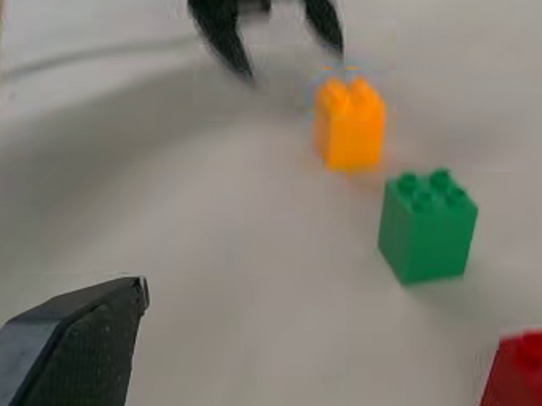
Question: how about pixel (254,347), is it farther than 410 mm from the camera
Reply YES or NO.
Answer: NO.

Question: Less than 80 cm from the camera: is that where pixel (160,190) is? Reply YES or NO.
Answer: YES.

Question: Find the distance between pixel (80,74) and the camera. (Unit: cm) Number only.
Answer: 45.7

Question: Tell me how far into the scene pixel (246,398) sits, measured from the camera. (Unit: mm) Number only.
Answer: 222

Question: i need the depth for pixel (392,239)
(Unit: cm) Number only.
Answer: 28.1

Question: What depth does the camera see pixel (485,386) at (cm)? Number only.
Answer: 20.8

